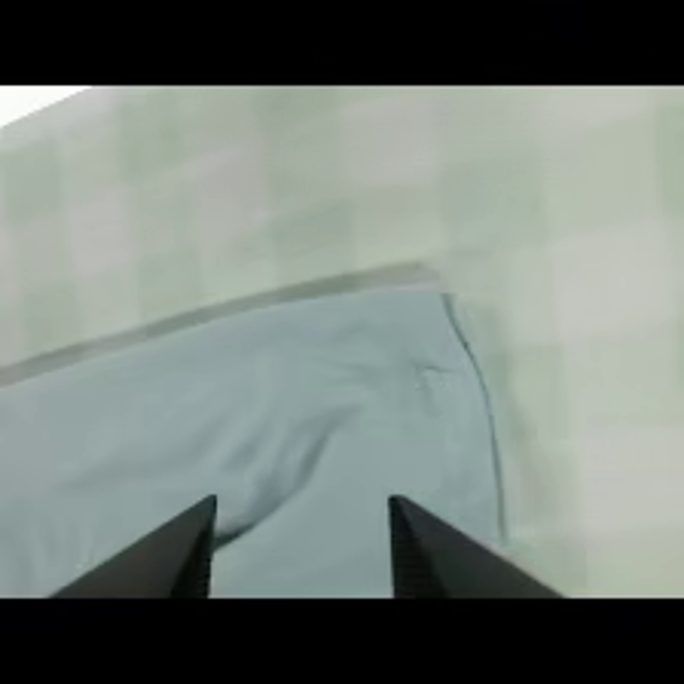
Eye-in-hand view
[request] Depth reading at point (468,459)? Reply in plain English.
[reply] That's 306 mm.
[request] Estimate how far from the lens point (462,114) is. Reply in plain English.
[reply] Around 303 mm.
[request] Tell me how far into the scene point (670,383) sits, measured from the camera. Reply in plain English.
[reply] 272 mm or so.
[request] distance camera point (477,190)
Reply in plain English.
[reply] That's 300 mm.
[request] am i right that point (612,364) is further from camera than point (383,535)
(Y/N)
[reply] N
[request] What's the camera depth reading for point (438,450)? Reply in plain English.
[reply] Roughly 311 mm.
